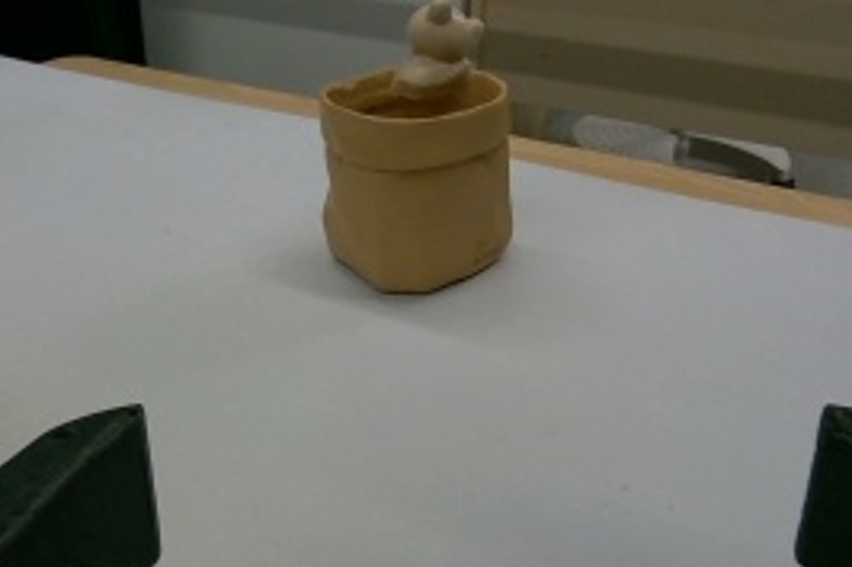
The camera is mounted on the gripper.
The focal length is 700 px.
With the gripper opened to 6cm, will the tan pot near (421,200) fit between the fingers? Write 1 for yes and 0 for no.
0
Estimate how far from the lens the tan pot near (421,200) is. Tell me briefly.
The depth of the tan pot near (421,200) is 26.7cm.
